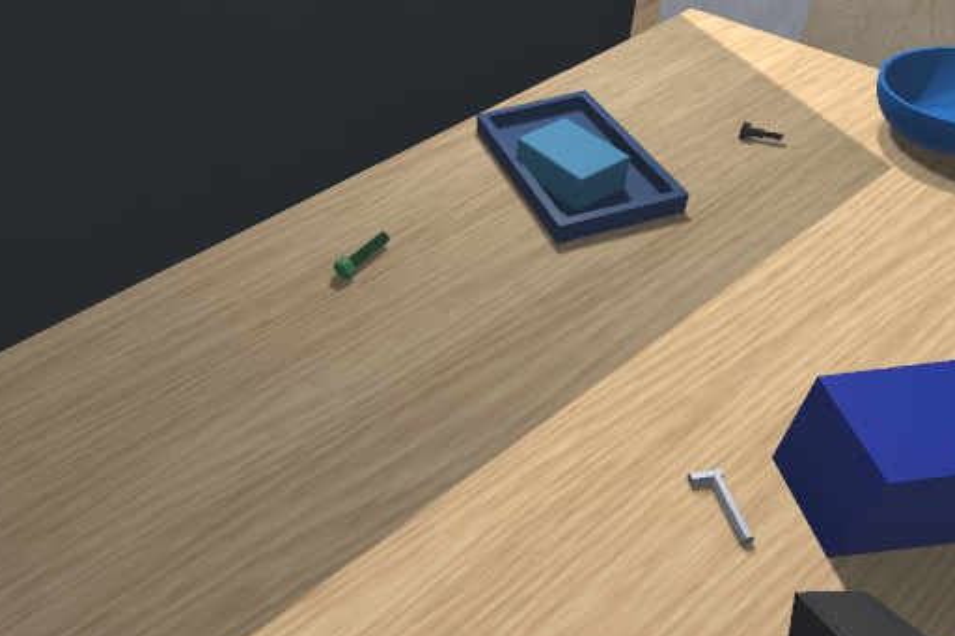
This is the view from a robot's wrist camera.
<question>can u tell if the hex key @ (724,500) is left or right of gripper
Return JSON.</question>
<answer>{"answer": "right"}</answer>
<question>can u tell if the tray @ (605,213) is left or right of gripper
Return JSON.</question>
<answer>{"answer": "right"}</answer>
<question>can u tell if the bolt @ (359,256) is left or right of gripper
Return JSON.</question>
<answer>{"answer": "left"}</answer>
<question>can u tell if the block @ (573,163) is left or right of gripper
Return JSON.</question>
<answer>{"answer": "right"}</answer>
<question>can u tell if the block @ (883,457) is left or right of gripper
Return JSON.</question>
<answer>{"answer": "right"}</answer>
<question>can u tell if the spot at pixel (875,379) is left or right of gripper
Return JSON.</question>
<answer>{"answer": "right"}</answer>
